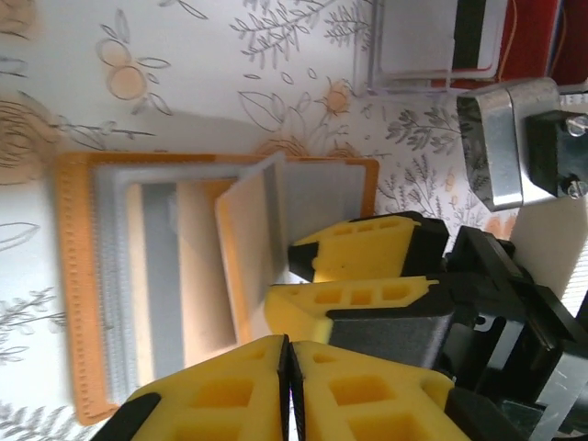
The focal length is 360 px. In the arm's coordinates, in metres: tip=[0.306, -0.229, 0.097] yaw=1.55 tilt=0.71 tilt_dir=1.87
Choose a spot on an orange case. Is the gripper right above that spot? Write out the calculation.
Orange case: pixel (74, 167)
Spot straight below the gripper: (197, 277)
Gap right in the image ~ -0.035 m
Gap up in the image ~ 0.045 m
Image right, in the arm's axes = (cos(yaw), sin(yaw)) = (cos(1.55), sin(1.55)) = (0.021, 1.000)
Image up, in the arm's axes = (-sin(yaw), cos(yaw)) = (-1.000, 0.021)
Move = gap right * image right + gap up * image up = -0.035 * (0.021, 1.000) + 0.045 * (-1.000, 0.021) = (-0.046, -0.034) m
Goal = tip + move = (0.306, -0.229) + (-0.046, -0.034) = (0.260, -0.263) m
Distance to move = sqrt((-0.046)**2 + (-0.034)**2) = 0.057 m
Lined up (within 0.02 m)? 0.057 >= 0.02, so no
